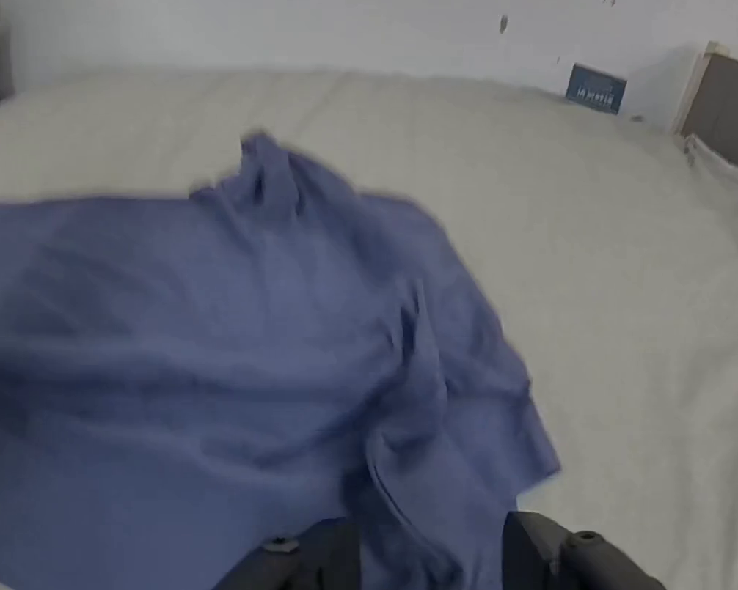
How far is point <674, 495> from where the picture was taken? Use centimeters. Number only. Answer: 17.2
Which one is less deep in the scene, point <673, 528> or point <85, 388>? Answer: point <673, 528>
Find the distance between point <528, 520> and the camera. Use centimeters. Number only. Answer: 9.2
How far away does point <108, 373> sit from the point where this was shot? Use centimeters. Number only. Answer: 21.8
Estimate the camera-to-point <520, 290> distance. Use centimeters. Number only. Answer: 29.9
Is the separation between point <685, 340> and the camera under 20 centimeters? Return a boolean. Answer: False
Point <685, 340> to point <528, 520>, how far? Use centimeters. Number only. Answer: 27.9
